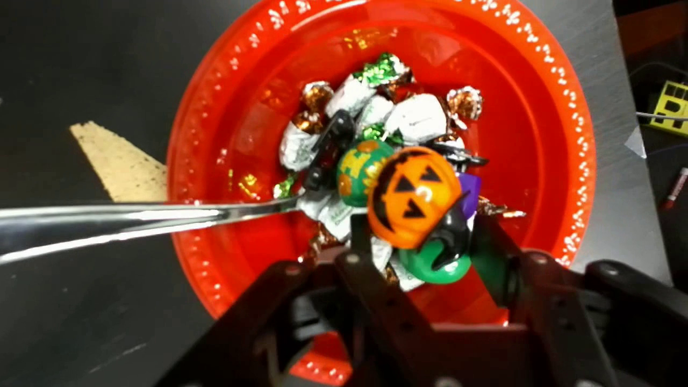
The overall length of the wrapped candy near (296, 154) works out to twenty-seven millimetres.
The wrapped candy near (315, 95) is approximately twelve millimetres in width.
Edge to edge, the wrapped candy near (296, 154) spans fourteen millimetres.
